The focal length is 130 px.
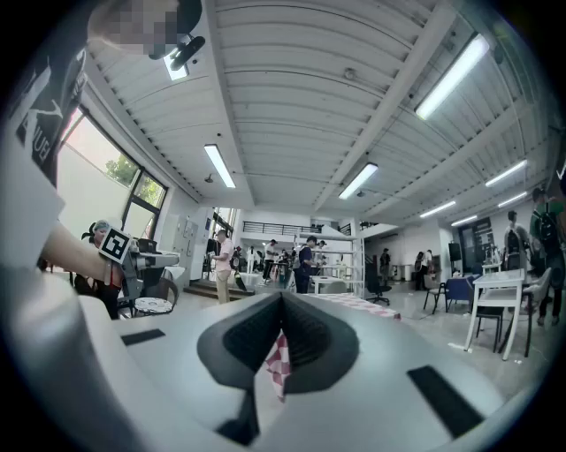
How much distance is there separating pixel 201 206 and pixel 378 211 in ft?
19.26

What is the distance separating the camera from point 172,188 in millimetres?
2785

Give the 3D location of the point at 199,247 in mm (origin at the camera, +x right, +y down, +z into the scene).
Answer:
(-2608, 635, 3626)

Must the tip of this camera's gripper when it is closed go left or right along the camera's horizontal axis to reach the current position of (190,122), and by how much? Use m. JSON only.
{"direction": "left", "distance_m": 1.473}

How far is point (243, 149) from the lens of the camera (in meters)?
2.16

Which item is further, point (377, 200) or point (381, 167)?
point (377, 200)

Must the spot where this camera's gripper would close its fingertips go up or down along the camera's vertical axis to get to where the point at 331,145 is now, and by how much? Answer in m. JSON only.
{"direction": "up", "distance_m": 1.402}

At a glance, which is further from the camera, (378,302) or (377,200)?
(377,200)

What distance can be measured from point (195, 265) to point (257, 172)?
312.9 cm

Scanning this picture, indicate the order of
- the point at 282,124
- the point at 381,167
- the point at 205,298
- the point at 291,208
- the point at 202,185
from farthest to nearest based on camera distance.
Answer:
1. the point at 291,208
2. the point at 202,185
3. the point at 205,298
4. the point at 381,167
5. the point at 282,124

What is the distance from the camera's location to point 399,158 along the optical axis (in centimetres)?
185.0

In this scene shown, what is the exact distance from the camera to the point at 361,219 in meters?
4.30

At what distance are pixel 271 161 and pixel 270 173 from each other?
1.375 feet

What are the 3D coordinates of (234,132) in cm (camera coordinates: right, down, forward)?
(-75.3, -141.1, 168.1)

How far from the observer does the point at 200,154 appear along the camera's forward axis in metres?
2.23

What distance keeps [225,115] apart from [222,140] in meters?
0.69

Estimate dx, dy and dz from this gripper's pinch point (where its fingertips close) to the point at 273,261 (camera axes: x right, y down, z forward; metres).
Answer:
(-0.411, 1.235, 4.686)

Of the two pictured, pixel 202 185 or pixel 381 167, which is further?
pixel 202 185

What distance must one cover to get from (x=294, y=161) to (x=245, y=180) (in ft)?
3.79

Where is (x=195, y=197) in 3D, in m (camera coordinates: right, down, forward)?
(-2.813, -0.926, 3.649)

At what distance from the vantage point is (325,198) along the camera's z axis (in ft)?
11.04

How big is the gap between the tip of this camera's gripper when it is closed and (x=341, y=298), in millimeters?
1221

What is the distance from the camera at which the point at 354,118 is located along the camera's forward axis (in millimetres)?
1405

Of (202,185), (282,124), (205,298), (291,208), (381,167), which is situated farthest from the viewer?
(291,208)

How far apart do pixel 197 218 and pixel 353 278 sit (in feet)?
17.93

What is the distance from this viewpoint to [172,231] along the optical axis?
98.60 inches

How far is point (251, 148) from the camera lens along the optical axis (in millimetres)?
2137
